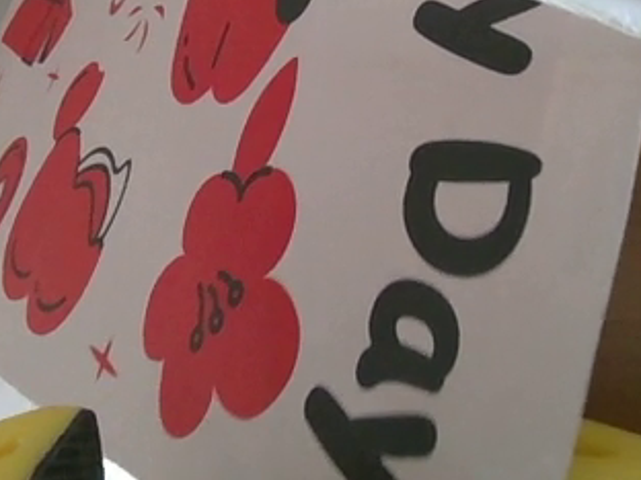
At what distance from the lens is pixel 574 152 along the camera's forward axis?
76 mm

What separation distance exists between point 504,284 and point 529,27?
0.089 ft

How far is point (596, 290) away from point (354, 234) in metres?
0.030

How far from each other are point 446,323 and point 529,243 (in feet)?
0.037

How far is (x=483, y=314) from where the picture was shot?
78mm

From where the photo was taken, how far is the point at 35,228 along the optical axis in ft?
0.595

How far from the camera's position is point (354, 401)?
0.086 metres

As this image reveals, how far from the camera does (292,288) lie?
99 millimetres

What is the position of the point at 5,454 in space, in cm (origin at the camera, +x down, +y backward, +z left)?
(2.1, -7.9, 3.0)

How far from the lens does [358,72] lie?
103mm

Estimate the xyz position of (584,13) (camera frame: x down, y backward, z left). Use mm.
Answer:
(-22, -76, -25)

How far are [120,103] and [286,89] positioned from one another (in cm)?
6.2

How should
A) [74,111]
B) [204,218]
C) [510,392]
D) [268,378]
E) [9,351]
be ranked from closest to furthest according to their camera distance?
[510,392], [268,378], [204,218], [9,351], [74,111]

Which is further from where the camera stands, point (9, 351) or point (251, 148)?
point (9, 351)

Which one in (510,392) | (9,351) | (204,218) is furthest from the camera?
(9,351)

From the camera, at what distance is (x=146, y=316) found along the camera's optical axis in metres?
0.126

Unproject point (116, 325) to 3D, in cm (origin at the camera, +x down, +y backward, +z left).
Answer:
(1.4, -13.3, 3.3)

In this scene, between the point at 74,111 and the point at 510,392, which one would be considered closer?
the point at 510,392

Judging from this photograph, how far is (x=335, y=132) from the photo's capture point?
0.102m

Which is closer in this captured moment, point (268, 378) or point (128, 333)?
point (268, 378)

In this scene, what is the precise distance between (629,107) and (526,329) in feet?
0.073

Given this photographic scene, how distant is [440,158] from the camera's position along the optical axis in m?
0.088
